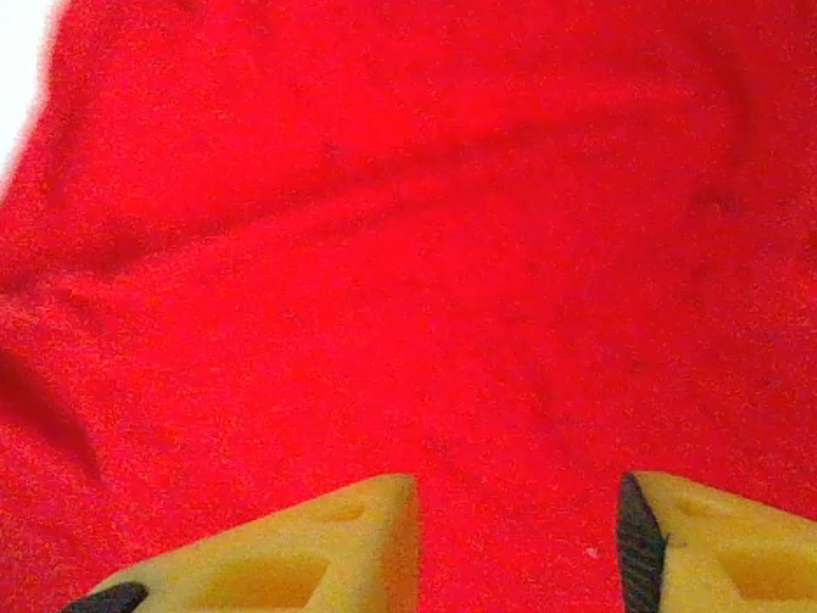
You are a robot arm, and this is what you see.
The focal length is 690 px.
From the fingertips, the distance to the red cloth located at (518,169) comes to 9 centimeters.
